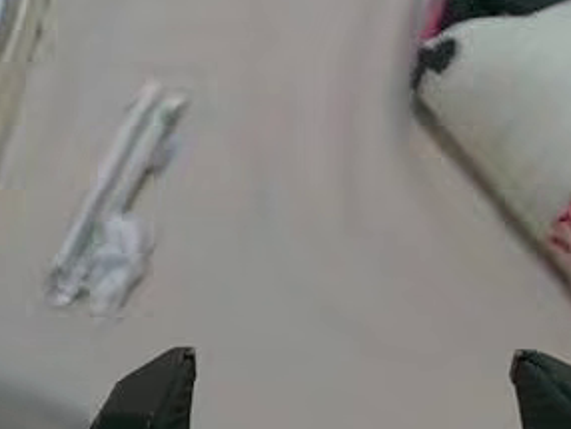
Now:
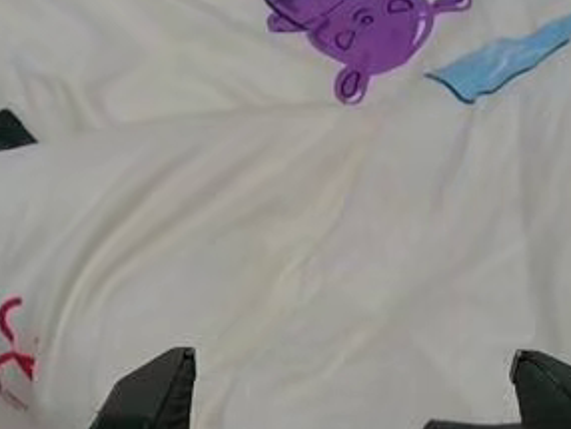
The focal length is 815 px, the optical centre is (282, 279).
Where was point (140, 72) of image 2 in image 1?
out of view
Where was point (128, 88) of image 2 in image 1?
out of view
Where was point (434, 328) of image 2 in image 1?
out of view
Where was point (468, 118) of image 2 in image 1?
out of view
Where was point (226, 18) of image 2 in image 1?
out of view
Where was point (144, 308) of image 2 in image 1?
out of view
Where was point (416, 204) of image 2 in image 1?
out of view
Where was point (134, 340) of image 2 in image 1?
out of view
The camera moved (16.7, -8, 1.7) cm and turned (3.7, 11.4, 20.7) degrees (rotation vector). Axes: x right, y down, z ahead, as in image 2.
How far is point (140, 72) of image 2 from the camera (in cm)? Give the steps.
In image 1: out of view, so can't triangulate
Estimated depth ≈ 45.7 cm
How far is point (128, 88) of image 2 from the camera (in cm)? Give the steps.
In image 1: out of view, so can't triangulate
Estimated depth ≈ 45.2 cm
